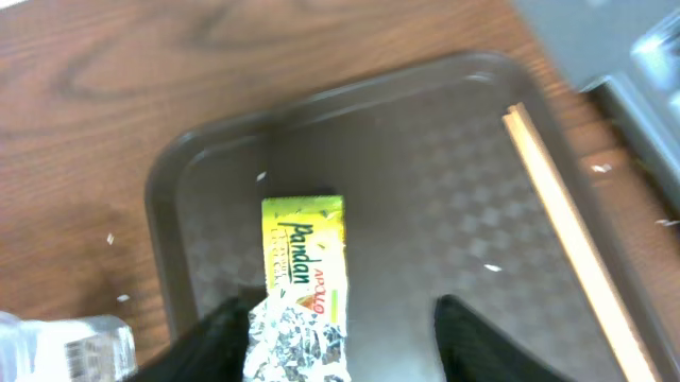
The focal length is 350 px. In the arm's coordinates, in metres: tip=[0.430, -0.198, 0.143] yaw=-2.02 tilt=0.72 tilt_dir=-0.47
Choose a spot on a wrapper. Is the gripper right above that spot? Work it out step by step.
Wrapper: pixel (303, 281)
Where the gripper would land: (336, 297)
Offset right in the picture: about -0.021 m
Offset up in the picture: about 0.010 m
Picture right, in the arm's axes = (cos(yaw), sin(yaw)) = (cos(-2.02), sin(-2.02)) = (-0.434, -0.901)
Picture up, in the arm's axes = (-sin(yaw), cos(yaw)) = (0.901, -0.434)
Move = offset right * picture right + offset up * picture up = -0.021 * (-0.434, -0.901) + 0.010 * (0.901, -0.434) = (0.018, 0.015) m
Target = tip + move = (0.430, -0.198) + (0.018, 0.015) = (0.448, -0.183) m
Distance to move = sqrt(0.018^2 + 0.015^2) = 0.023 m
Lined up (within 0.02 m)? 0.023 >= 0.02, so no
